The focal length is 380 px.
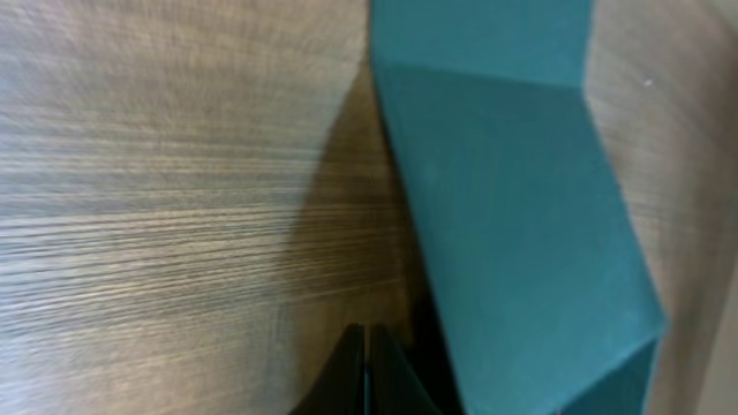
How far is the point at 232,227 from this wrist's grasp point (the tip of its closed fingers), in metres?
0.089

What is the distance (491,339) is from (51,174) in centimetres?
18.0

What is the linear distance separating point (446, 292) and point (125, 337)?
130 mm

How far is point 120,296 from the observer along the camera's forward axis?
13.8 centimetres

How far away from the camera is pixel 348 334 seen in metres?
0.085

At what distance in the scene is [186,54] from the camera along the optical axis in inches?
5.41

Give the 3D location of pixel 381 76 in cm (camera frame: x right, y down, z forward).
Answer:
(0.6, -6.5, 18.3)

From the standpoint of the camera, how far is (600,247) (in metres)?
0.243

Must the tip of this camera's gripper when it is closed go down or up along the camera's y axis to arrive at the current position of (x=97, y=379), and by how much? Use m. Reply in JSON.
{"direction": "down", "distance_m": 0.030}

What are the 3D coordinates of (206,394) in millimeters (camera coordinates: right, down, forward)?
(-72, 82, 164)

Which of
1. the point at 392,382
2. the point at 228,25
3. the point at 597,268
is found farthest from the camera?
the point at 597,268

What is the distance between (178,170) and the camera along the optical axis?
0.468ft

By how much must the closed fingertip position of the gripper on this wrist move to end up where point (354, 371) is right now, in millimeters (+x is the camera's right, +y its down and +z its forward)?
(-2, -4, -27)

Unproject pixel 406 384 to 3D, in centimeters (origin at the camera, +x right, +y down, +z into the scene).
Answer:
(0.6, 3.0, 6.3)

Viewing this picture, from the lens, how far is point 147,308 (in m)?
0.144

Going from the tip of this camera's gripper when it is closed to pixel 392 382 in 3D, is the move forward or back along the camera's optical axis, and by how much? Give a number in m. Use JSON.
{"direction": "back", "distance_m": 0.032}

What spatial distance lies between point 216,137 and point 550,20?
0.234m

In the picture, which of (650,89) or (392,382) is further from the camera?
(650,89)

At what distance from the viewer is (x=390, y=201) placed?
0.205 metres

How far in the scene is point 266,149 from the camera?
161 mm

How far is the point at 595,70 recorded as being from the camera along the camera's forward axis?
306 millimetres

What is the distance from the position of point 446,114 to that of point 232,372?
6.44 inches

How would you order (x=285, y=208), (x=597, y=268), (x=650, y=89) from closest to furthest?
(x=285, y=208)
(x=597, y=268)
(x=650, y=89)

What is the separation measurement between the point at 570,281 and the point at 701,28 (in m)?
0.419

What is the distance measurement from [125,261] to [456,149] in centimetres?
15.5

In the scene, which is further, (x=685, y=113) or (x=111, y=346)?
(x=685, y=113)

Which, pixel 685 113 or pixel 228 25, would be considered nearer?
pixel 228 25
